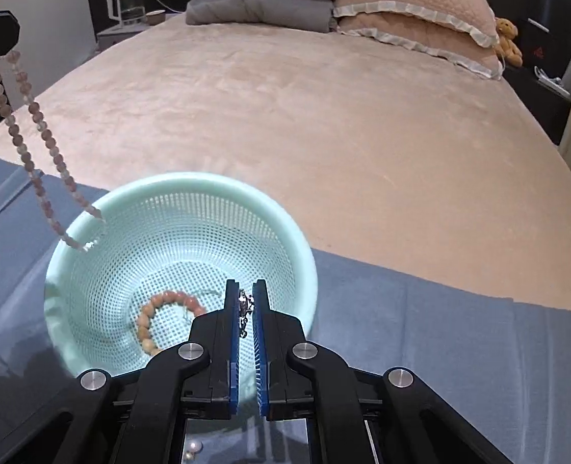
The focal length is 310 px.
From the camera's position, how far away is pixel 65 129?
46.4cm

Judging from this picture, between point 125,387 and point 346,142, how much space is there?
17.89 inches

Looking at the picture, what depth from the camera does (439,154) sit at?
46.7 cm

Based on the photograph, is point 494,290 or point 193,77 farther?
point 193,77

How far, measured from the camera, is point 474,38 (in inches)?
31.54

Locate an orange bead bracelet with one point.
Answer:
[158, 311]

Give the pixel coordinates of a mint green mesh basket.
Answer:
(118, 230)

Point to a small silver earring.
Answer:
[243, 306]

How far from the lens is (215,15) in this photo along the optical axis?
0.969 meters

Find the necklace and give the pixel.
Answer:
(36, 138)

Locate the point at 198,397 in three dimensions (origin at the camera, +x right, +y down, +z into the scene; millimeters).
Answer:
(-19, 39, 64)

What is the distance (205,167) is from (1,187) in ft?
1.166

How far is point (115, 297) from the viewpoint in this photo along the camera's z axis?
255 mm

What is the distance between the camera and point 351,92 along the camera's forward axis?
59.2 centimetres

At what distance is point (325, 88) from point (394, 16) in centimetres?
66.4

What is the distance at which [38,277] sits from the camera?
264 millimetres

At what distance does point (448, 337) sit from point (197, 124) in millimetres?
460

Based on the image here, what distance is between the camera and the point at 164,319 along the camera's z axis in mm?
253

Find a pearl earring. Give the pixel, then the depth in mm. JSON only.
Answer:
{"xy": [192, 449], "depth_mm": 192}

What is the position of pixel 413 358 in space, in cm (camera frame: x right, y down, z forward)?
(11.9, 11.4, 25.1)

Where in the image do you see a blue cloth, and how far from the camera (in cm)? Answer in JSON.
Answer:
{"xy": [469, 332], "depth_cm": 26.6}

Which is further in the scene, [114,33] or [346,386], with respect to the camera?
[114,33]

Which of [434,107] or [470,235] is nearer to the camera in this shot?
[470,235]
